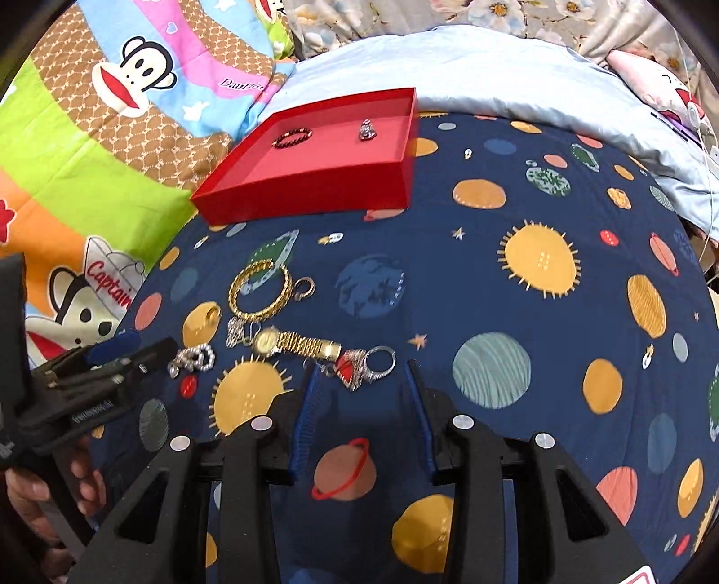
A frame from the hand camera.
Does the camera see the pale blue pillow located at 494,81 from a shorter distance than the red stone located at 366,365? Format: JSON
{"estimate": false}
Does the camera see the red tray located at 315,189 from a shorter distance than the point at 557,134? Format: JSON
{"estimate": true}
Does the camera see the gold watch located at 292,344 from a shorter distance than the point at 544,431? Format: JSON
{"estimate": false}
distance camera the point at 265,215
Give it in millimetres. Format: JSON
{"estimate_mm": 272}
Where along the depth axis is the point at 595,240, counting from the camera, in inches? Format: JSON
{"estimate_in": 6.9}
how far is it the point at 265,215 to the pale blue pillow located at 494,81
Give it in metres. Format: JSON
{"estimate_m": 0.453}
